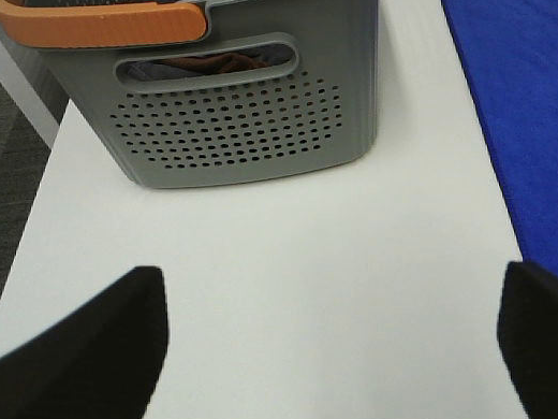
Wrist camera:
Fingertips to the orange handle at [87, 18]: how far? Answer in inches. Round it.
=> 10
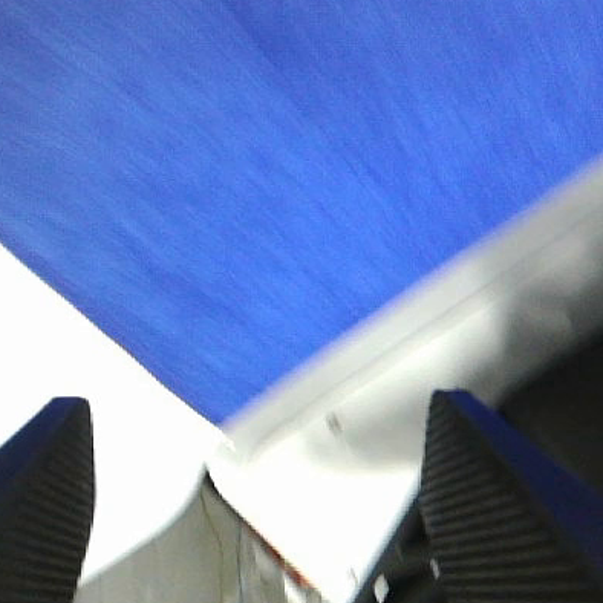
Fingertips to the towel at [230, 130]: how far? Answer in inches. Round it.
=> 5
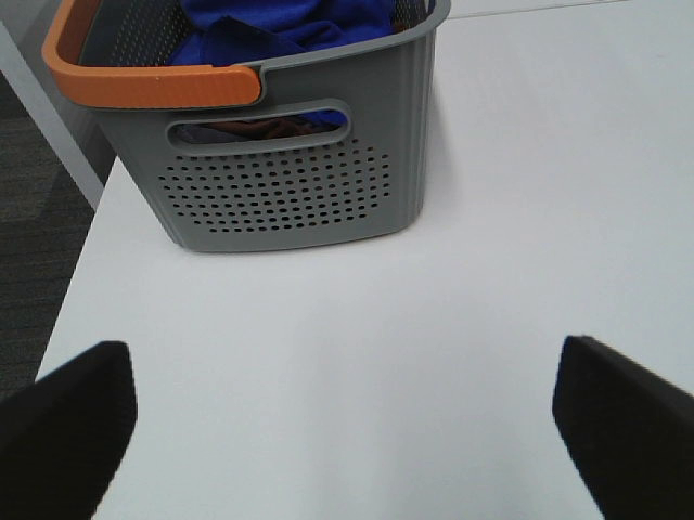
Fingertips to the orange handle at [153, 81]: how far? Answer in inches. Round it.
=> 10
